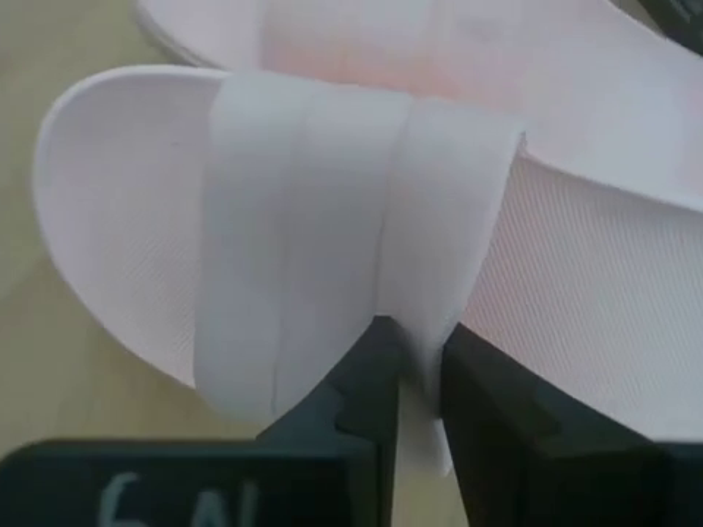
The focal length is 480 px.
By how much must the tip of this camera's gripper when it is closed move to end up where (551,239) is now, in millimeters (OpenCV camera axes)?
(39, -25, 14)

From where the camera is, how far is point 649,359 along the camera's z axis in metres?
0.127

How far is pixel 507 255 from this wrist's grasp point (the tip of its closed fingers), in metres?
0.037

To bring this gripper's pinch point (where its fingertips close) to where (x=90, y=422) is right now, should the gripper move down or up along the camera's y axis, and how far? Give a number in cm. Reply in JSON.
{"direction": "down", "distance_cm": 7.4}

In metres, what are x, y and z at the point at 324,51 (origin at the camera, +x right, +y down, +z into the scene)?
(-0.008, -0.062, 0.139)

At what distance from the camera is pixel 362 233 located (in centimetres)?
10.1

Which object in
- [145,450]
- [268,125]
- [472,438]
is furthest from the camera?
[268,125]

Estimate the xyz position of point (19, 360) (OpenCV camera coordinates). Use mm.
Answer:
(-190, 56, 273)

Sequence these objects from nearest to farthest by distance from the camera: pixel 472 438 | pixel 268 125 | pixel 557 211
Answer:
1. pixel 472 438
2. pixel 268 125
3. pixel 557 211

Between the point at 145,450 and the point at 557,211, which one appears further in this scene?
the point at 557,211

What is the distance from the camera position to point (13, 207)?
0.914 ft

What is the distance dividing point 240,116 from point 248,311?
44 mm

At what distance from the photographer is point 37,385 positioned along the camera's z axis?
27.4cm

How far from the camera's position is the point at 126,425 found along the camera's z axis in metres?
0.284

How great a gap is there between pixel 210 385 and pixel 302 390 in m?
0.024

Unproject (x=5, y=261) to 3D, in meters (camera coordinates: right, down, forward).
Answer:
(-0.200, -0.001, 0.275)

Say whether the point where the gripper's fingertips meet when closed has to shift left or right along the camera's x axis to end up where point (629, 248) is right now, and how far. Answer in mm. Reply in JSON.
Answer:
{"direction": "right", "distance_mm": 60}

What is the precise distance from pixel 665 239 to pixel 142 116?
0.451ft

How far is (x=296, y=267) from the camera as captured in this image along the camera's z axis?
0.108m

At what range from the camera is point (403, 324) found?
0.099 metres

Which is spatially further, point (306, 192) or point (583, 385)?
point (583, 385)

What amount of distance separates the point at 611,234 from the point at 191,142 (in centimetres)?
11.1

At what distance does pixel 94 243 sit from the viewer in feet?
0.417

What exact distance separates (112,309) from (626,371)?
141 millimetres

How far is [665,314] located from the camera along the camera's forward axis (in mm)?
125

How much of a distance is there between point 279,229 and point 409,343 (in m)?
0.038
